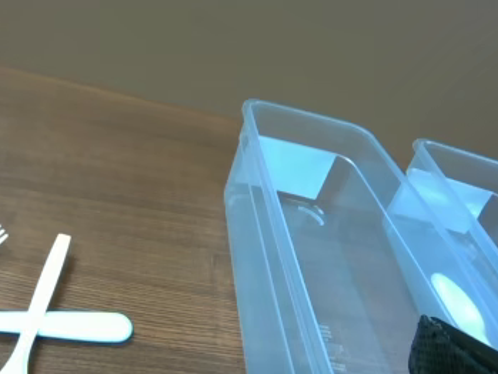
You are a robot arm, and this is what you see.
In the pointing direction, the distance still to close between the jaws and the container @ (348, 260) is 282 mm.
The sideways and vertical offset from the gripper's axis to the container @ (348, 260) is 145 mm to the right and 189 mm down.
